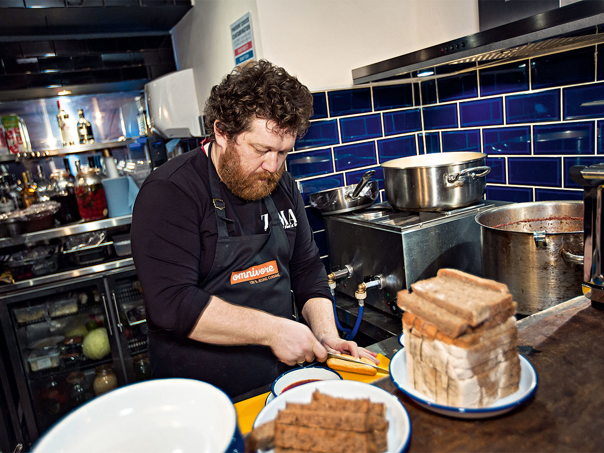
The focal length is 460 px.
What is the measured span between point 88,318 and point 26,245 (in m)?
0.60

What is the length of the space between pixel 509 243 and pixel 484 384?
0.82 meters

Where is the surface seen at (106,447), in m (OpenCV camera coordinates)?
(-0.30, 0.34, 0.69)

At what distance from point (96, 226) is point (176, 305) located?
1771mm

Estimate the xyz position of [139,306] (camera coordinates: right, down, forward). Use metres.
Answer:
(-1.07, 0.53, 2.99)

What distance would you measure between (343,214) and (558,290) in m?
0.99

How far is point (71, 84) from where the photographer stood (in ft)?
10.3

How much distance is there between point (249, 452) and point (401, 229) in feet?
3.93

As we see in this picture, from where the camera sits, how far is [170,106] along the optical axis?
286cm

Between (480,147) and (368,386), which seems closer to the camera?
(368,386)

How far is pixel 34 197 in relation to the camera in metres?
2.97

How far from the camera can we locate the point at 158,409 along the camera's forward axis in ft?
2.46

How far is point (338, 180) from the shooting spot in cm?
238

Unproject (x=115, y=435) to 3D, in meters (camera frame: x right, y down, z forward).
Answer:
(-0.29, 0.33, 0.71)

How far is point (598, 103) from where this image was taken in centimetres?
109

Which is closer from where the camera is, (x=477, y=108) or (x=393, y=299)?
(x=393, y=299)

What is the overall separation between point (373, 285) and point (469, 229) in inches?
18.2

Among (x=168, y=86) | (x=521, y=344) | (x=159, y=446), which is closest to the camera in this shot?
(x=159, y=446)

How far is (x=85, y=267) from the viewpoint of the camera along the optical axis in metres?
2.76

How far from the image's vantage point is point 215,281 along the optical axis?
1.41 metres

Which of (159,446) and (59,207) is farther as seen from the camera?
(59,207)

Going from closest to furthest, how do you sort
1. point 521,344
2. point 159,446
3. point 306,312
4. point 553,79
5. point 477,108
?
point 159,446
point 521,344
point 306,312
point 553,79
point 477,108

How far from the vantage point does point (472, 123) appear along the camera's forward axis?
7.56 feet
